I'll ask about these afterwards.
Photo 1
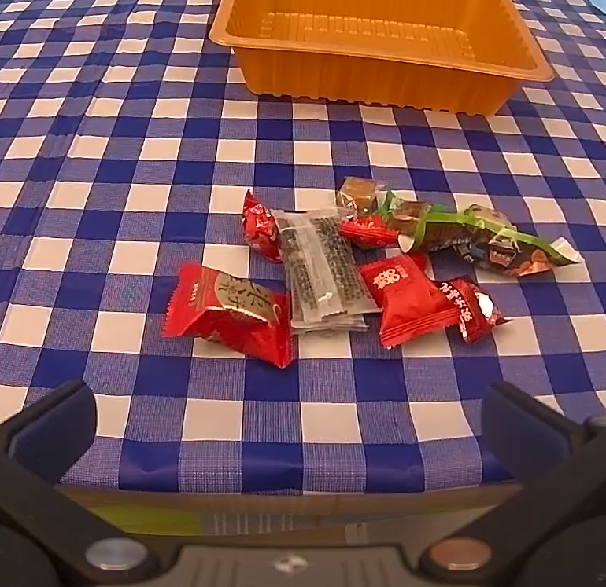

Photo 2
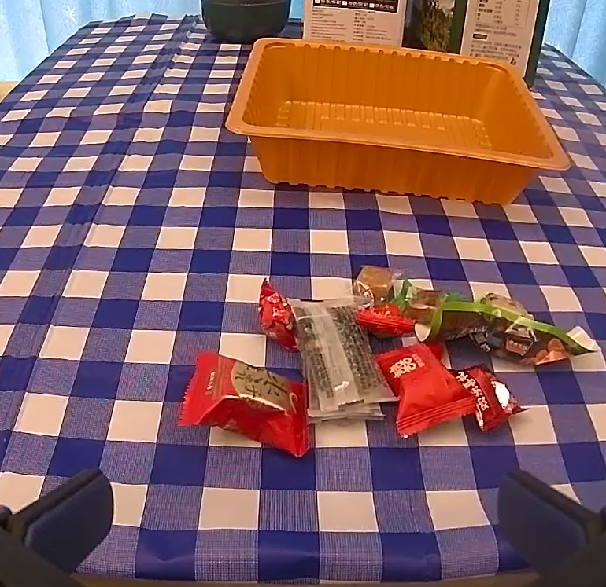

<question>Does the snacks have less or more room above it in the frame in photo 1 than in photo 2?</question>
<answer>less</answer>
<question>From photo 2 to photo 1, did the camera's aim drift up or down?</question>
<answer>down</answer>
